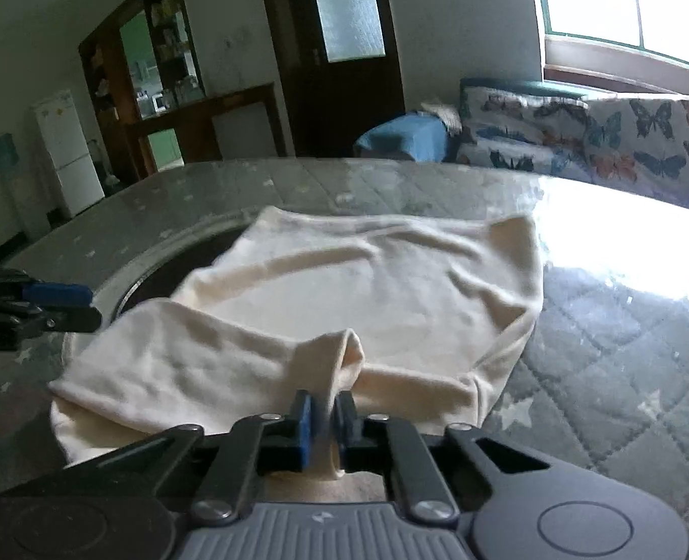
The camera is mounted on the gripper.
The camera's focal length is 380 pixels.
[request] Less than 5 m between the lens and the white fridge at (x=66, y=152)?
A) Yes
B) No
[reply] A
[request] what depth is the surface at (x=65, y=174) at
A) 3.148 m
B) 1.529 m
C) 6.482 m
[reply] A
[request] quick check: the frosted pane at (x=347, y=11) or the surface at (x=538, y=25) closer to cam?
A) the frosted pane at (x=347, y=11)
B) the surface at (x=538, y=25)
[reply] B
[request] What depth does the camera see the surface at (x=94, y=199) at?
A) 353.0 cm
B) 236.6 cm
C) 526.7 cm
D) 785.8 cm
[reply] A
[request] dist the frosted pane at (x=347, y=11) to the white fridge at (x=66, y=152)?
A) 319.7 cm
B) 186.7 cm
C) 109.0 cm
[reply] A
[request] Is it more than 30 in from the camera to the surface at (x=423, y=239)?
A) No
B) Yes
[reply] A
